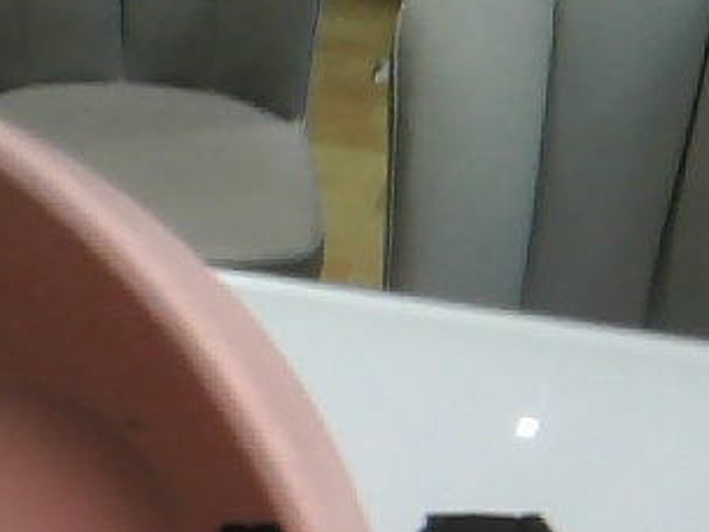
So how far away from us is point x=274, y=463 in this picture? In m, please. 0.09 m.
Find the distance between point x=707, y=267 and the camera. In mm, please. 982 mm.
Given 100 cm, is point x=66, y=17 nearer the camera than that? Nope.
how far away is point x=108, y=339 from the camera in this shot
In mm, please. 137 mm.
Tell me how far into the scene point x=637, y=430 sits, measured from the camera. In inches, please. 19 in.
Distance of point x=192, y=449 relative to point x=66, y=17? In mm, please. 1360 mm.
